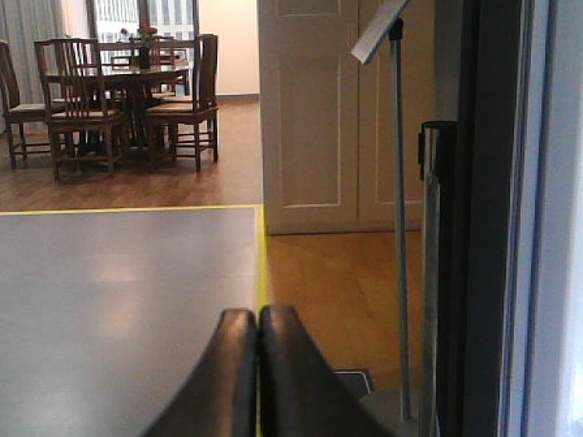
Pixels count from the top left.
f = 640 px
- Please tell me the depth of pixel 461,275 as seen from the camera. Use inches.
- It's roughly 24.2 inches from the lens.
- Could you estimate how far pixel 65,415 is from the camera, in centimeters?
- The camera is 189.8 centimeters from pixel 65,415.
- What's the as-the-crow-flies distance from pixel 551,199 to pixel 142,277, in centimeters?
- 256.5 centimeters
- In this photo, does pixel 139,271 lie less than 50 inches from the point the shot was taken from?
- No
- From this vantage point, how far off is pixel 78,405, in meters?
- Close to 1.943 meters.
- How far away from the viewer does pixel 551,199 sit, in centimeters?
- Roughly 53.8 centimeters.
